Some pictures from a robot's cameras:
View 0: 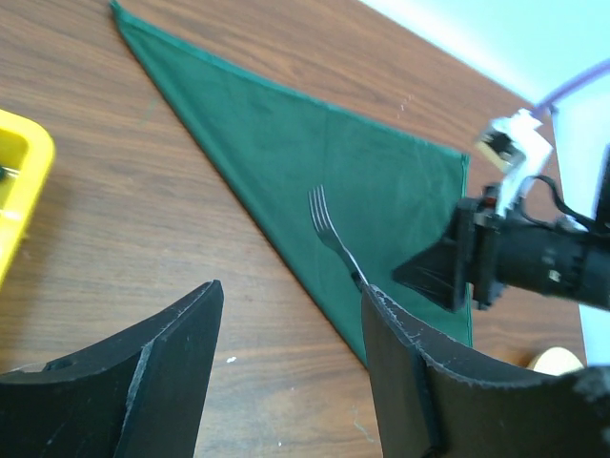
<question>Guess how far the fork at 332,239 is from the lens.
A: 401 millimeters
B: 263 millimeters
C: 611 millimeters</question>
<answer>A</answer>
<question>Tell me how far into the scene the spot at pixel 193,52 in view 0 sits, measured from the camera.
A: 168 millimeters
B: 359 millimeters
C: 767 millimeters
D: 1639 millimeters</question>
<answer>B</answer>
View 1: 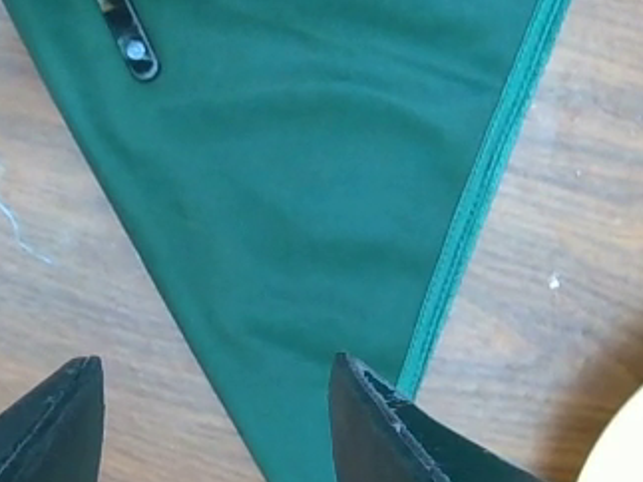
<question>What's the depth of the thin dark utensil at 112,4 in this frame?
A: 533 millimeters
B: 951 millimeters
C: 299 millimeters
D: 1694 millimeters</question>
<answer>C</answer>
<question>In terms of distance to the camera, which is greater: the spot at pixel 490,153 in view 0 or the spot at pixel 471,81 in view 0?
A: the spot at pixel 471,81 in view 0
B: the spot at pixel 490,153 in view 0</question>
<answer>A</answer>
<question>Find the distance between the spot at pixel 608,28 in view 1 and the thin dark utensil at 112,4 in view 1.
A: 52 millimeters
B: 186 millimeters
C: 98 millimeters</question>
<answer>B</answer>
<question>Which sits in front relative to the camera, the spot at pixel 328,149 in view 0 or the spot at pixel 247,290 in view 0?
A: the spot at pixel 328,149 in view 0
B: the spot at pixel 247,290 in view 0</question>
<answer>B</answer>
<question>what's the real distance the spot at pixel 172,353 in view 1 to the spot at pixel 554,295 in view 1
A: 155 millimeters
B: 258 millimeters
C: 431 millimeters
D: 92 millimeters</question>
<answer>A</answer>
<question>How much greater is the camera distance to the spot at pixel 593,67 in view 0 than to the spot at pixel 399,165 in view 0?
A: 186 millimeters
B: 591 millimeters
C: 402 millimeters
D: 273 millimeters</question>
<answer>A</answer>
